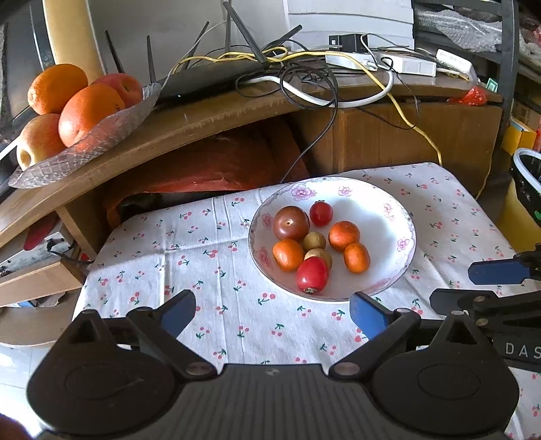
(1) How distant is the large dark tomato at <291, 223> from the red fruit at <312, 274>?
Solution: Just about 67 mm.
(2) How distant is the cherry-print tabletop at <210, 250> from the white flowered plate at <389, 206>?
Solution: Just about 225 mm.
(3) How wide is the small red tomato at <320, 213> from the gripper's point of view?
Solution: The small red tomato at <320, 213>: about 29 mm.
(4) Depth comparison between the red fruit at <312, 274> and the large dark tomato at <291, 223>: which is farther?
Solution: The large dark tomato.
(5) please estimate depth for the small red tomato at <320, 213>
Solution: 289 mm or so.
